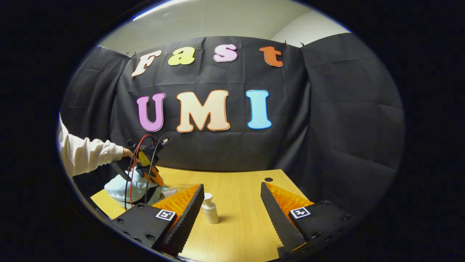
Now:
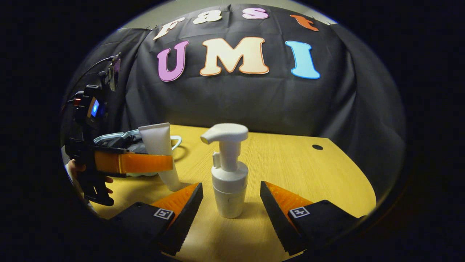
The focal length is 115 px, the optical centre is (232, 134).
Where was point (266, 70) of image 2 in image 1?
[228, 126]
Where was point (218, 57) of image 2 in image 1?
[190, 114]
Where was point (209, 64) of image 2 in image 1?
[183, 121]
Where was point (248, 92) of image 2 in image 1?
[214, 145]
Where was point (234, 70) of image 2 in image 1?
[203, 128]
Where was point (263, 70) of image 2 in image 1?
[225, 127]
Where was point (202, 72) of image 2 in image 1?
[178, 129]
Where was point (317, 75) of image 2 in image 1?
[269, 123]
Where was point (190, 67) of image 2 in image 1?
[168, 120]
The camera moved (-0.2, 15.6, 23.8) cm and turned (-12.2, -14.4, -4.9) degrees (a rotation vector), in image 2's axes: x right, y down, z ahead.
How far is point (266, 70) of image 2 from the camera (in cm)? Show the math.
In image 1: (228, 126)
Lens distortion: too large to triangulate
Depth by eye: about 48.6 cm
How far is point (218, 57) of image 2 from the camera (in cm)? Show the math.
In image 1: (190, 114)
Lens distortion: too large to triangulate
Depth by eye: about 50.9 cm
